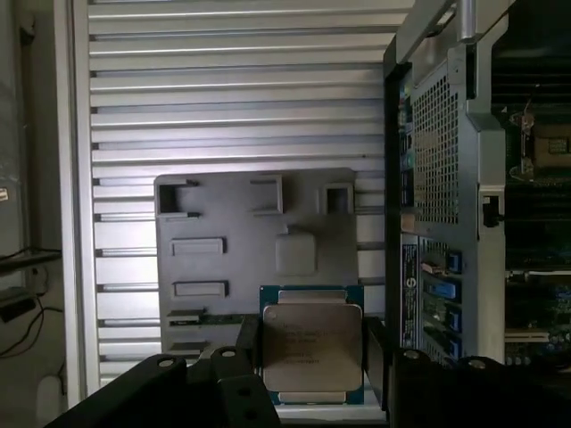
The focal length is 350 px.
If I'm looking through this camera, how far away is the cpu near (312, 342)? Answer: It's 135 millimeters away.
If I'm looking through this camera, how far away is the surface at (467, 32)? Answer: It's 220 millimeters away.
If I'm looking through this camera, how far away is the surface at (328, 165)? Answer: It's 382 millimeters away.
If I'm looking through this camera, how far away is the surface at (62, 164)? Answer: It's 383 millimeters away.
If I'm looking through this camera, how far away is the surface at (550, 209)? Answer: It's 361 millimeters away.
